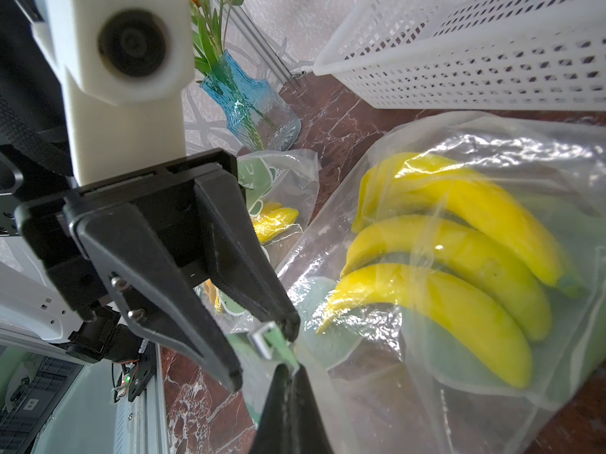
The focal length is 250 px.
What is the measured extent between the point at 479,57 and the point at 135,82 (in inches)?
9.01

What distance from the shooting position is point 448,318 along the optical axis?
0.164m

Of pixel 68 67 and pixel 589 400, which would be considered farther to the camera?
pixel 589 400

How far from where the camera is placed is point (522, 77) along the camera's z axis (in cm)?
19.6

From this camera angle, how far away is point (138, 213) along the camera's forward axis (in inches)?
4.02

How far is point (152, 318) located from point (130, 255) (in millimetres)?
41

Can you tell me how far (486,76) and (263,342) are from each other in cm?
25.1

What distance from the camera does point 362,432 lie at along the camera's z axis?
19.3cm

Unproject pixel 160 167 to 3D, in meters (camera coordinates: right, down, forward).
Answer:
(-0.074, -0.028, 0.128)

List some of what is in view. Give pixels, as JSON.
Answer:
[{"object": "zip-top bag", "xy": [444, 129]}]

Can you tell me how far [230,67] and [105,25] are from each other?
0.468 m

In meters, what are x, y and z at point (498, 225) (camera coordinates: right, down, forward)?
(0.117, -0.001, 0.161)

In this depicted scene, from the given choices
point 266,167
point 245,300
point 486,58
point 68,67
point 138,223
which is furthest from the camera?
point 266,167

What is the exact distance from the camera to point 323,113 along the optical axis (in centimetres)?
51.6

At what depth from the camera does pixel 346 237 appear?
12.00 inches

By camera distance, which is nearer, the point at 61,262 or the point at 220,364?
the point at 220,364

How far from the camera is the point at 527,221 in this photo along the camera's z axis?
0.511ft

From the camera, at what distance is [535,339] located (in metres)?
0.150
